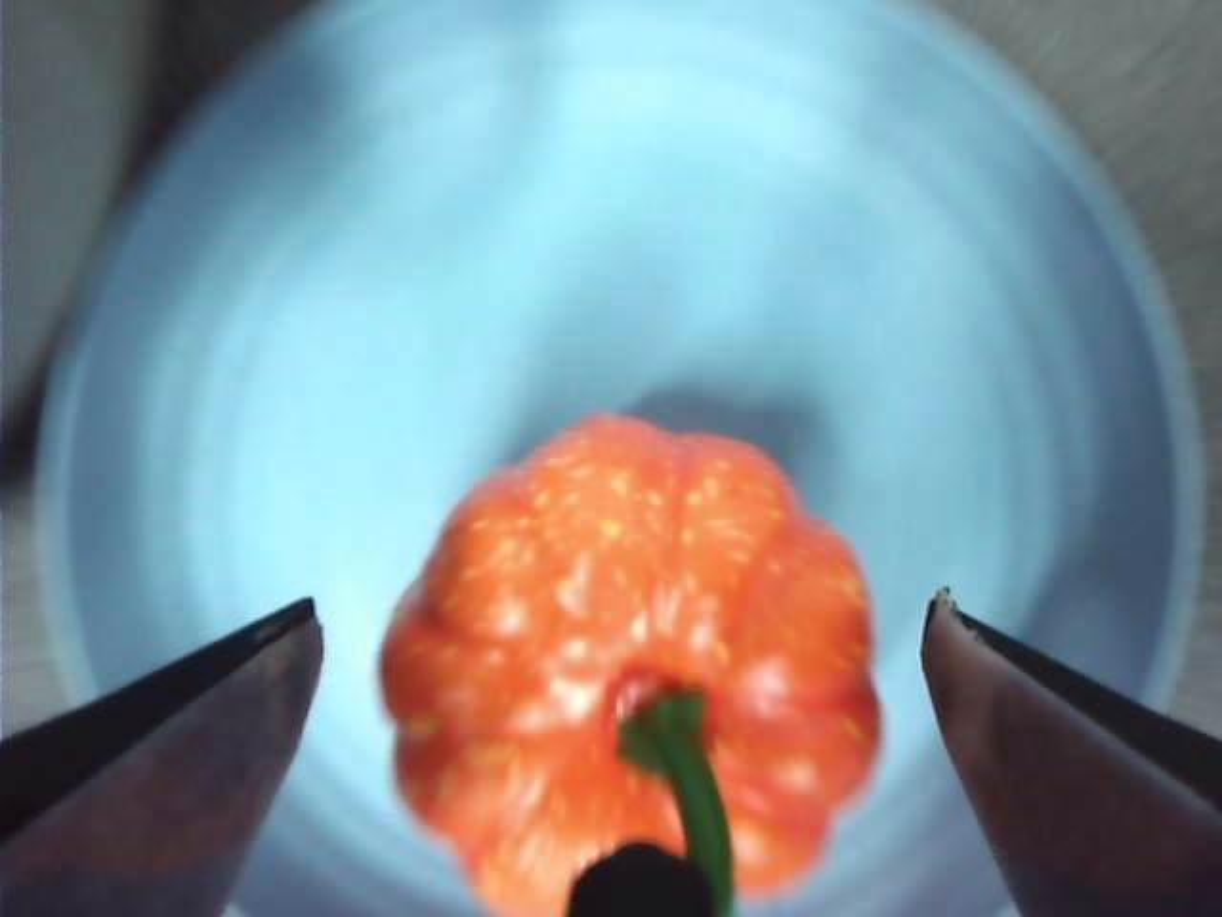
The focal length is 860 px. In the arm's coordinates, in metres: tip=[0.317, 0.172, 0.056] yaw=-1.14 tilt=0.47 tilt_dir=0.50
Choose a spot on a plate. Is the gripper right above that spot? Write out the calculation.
Plate: pixel (575, 247)
Spot straight below the gripper: (625, 622)
Error right in the picture ~ -0.012 m
Error up in the picture ~ 0.073 m
Picture right, in the arm's axes = (cos(yaw), sin(yaw)) = (cos(-1.14), sin(-1.14)) = (0.418, -0.909)
Picture up, in the arm's axes = (-sin(yaw), cos(yaw)) = (0.909, 0.418)
Move = error right * picture right + error up * picture up = -0.012 * (0.418, -0.909) + 0.073 * (0.909, 0.418) = (0.061, 0.041) m
New position = tip + move = (0.317, 0.172) + (0.061, 0.041) = (0.378, 0.213) m
Length of the move = sqrt(0.061**2 + 0.041**2) = 0.073 m
Lined up (within 0.02 m)? 0.073 >= 0.02, so no
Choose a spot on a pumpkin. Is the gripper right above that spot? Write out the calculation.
Pumpkin: pixel (629, 650)
Spot straight below the gripper: (625, 622)
Error right in the picture ~ 0.001 m
Error up in the picture ~ -0.002 m
Picture right, in the arm's axes = (cos(yaw), sin(yaw)) = (cos(-1.14), sin(-1.14)) = (0.418, -0.909)
Picture up, in the arm's axes = (-sin(yaw), cos(yaw)) = (0.909, 0.418)
Move = error right * picture right + error up * picture up = 0.001 * (0.418, -0.909) + (-0.002) * (0.909, 0.418) = (-0.001, -0.002) m
New position = tip + move = (0.317, 0.172) + (-0.001, -0.002) = (0.316, 0.170) m
Length of the move = sqrt((-0.001)**2 + (-0.002)**2) = 0.002 m
Lined up (within 0.02 m)? 0.002 < 0.02, so yes
